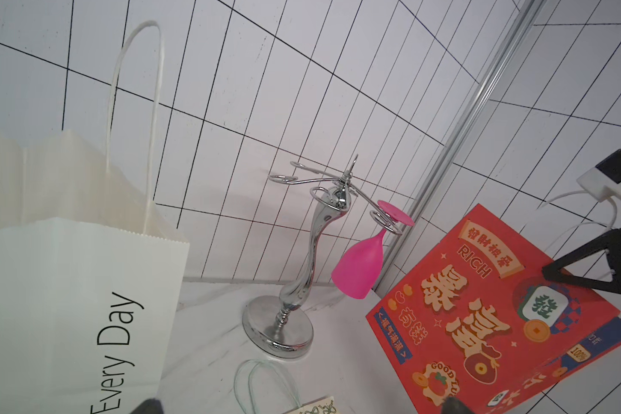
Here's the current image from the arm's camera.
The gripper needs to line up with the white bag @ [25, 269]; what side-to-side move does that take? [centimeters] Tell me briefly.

12.1 centimeters left, more or less.

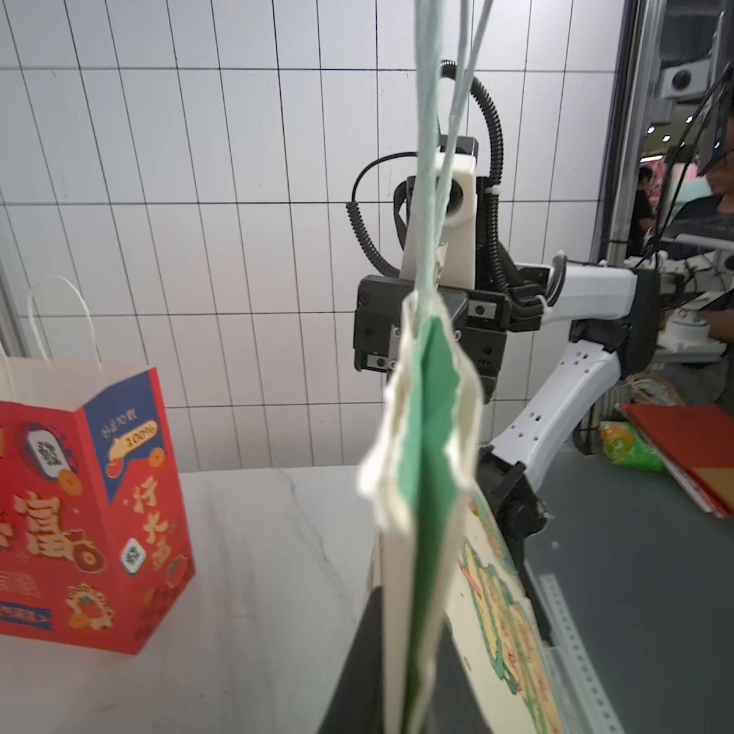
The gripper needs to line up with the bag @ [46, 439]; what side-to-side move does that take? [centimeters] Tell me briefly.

30.0 centimeters left, more or less.

